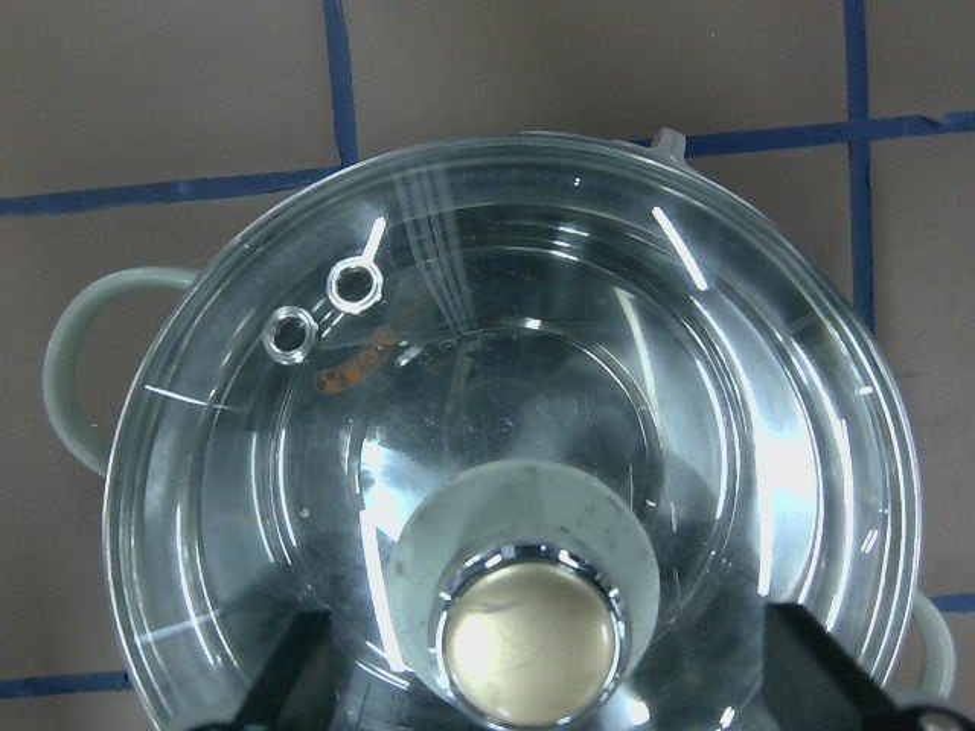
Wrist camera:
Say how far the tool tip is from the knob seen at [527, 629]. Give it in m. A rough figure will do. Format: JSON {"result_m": 0.01}
